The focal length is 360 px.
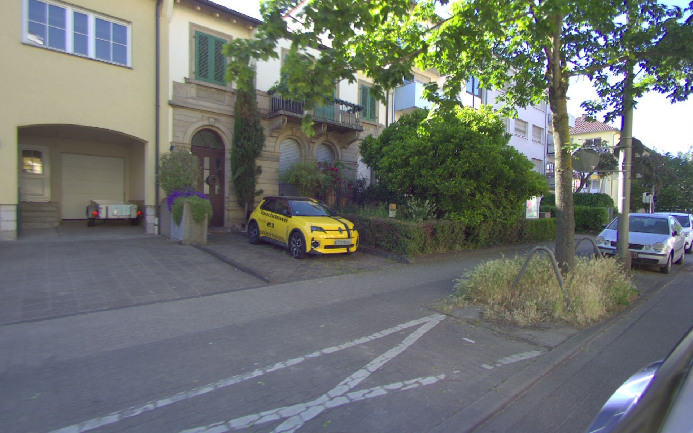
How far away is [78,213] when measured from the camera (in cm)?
1517

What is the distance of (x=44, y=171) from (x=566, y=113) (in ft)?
57.7

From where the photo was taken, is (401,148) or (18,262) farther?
(401,148)

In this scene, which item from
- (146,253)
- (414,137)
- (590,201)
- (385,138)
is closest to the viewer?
(146,253)

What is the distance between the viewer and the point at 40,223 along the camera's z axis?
12545 millimetres

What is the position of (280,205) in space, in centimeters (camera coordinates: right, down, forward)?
(-173, -17, 1009)

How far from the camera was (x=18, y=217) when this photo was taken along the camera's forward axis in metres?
10.8

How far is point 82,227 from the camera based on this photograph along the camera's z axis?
12.6m

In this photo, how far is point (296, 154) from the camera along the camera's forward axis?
14501 millimetres

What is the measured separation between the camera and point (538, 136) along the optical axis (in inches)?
1257

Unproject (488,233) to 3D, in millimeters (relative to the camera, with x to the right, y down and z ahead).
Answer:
(4750, 649, 11591)

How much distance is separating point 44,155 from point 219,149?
7.23 metres

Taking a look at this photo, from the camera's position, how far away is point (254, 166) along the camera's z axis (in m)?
13.1

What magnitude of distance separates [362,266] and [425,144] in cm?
471

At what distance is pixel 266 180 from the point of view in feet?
45.1

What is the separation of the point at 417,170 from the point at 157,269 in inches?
295

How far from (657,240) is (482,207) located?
168 inches

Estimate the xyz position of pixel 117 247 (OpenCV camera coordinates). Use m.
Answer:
(-5.74, 0.86, 9.15)

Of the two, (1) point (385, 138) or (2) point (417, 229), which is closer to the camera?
(2) point (417, 229)

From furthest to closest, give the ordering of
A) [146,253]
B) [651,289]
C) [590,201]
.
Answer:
[590,201]
[146,253]
[651,289]

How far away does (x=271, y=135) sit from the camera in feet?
45.0

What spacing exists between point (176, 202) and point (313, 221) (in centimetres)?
400

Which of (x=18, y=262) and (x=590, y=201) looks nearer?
(x=18, y=262)
